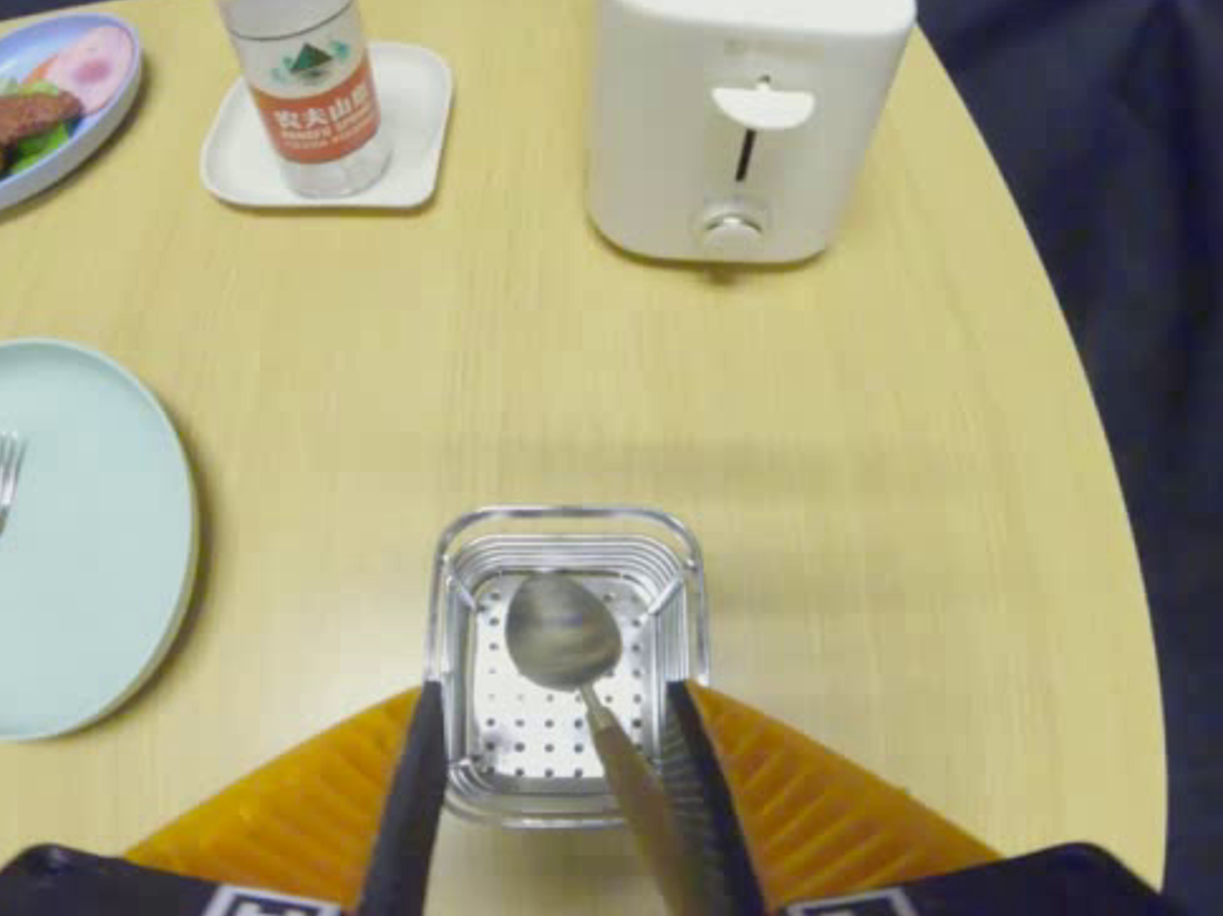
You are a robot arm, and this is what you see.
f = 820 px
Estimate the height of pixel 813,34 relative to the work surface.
Approx. 6.4 inches

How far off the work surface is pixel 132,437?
Approx. 0.7 inches

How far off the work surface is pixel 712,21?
Approx. 6.4 inches

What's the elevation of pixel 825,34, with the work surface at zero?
Approx. 6.4 inches

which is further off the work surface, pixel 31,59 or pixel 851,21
Pixel 851,21

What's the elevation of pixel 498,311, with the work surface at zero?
Approx. 0.0 inches

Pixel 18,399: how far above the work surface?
Approx. 0.7 inches

